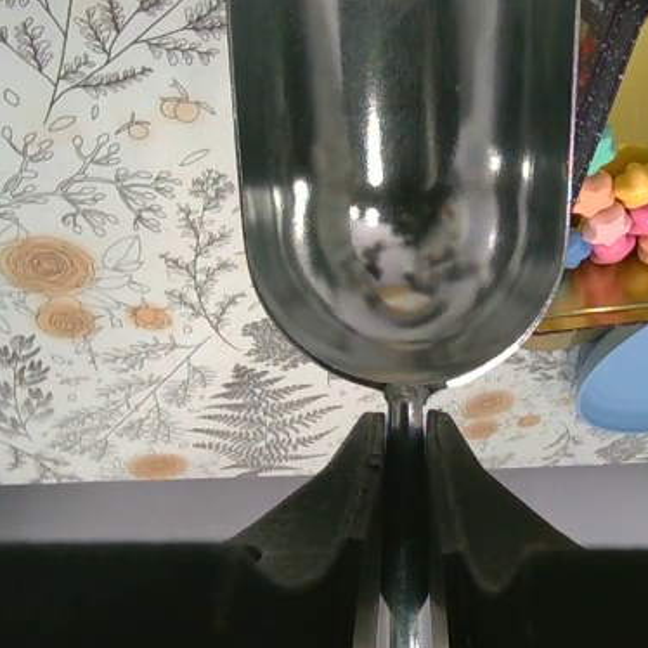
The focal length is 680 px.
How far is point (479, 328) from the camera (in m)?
0.129
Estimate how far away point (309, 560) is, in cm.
6.9
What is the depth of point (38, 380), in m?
0.367
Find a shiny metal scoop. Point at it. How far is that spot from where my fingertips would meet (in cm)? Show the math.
Where the fingertips would meet: at (408, 424), depth ~ 14.9 cm
Shiny metal scoop: at (404, 42), depth ~ 12.2 cm
Ahead = object depth - fingertip depth = 12.2 - 14.9 = -2.7 cm
Right of the fingertips ~ 0.0 cm
Down from the fingertips ~ -7.2 cm
Total distance = sqrt(ahead**2 + right**2 + down**2) = sqrt((-2.7)**2 + 0.0**2 + (-7.2)**2) = 7.7 cm
